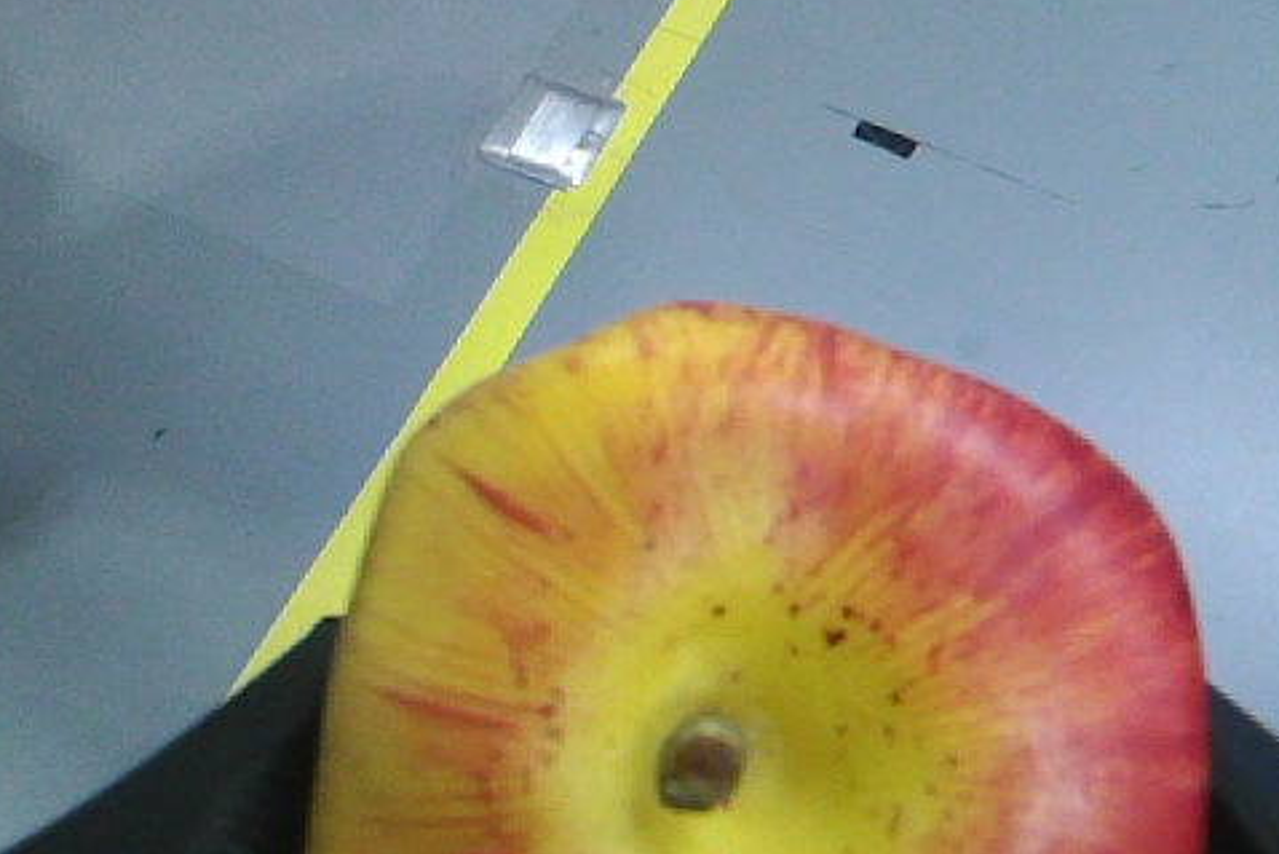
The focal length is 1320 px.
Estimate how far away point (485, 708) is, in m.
0.09
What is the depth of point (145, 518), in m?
1.19
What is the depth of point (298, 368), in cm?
123.5
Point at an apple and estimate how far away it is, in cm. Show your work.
Position in the image: (769, 697)
Edge pixels: (330, 688), (1202, 688)
Size in the image = 1202 - 330 = 872 px
True size ≈ 6.0 cm
Distance from the camera = focal length * true size / size in the image = 1320 * 6.0 / 872 = 9.1 cm
